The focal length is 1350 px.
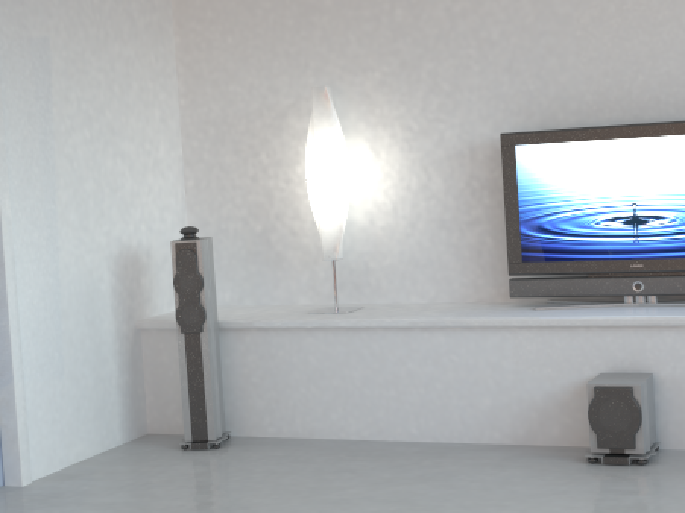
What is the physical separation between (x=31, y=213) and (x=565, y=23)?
2.94m

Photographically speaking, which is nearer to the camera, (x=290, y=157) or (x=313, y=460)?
(x=313, y=460)

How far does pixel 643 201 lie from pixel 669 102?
56 centimetres

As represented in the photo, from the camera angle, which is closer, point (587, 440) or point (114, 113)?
point (587, 440)

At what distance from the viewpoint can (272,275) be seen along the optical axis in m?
7.94

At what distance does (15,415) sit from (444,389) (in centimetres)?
214

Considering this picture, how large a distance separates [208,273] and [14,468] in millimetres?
1409

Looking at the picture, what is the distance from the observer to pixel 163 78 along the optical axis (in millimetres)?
7922

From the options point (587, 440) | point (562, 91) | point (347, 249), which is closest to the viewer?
point (587, 440)

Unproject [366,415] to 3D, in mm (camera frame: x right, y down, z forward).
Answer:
(128, 835, 7122)

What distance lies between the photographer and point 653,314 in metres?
6.47

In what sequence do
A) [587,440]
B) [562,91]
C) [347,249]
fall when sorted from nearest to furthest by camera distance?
[587,440] → [562,91] → [347,249]

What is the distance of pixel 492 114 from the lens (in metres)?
7.30

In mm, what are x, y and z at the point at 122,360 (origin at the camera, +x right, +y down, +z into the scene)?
(-1216, 573, 7458)

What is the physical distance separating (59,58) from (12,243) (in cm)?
107

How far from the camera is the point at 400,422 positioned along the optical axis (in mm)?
7046

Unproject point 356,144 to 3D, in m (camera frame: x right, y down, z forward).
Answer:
(0.08, -0.64, 7.64)

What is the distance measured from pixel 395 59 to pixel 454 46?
355 mm

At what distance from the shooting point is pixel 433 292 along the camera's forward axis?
7542mm

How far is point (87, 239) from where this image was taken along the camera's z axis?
283 inches

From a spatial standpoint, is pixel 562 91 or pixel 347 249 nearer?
pixel 562 91

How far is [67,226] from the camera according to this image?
276 inches

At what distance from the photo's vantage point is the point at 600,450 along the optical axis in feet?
20.7
